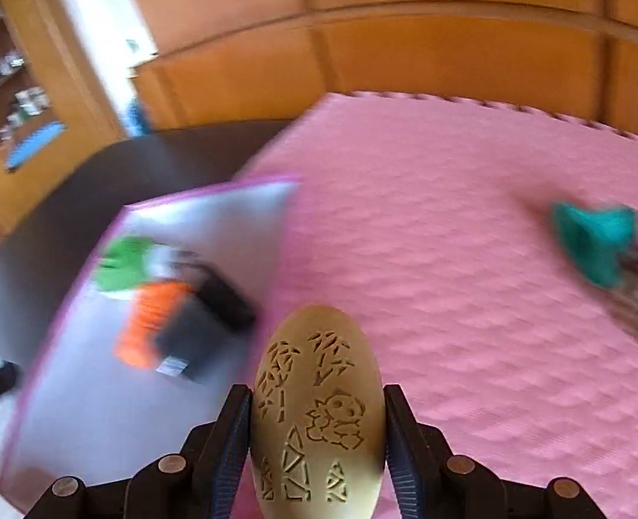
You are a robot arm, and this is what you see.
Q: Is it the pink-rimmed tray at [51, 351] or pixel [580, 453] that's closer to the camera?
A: pixel [580, 453]
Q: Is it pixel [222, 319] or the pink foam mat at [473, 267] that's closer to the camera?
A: pixel [222, 319]
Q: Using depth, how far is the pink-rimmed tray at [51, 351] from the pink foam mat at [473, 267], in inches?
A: 12.8 in
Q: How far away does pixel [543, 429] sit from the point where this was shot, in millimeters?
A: 149 mm
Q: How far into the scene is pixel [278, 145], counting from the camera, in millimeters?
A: 423 mm
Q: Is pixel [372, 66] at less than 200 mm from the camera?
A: nope
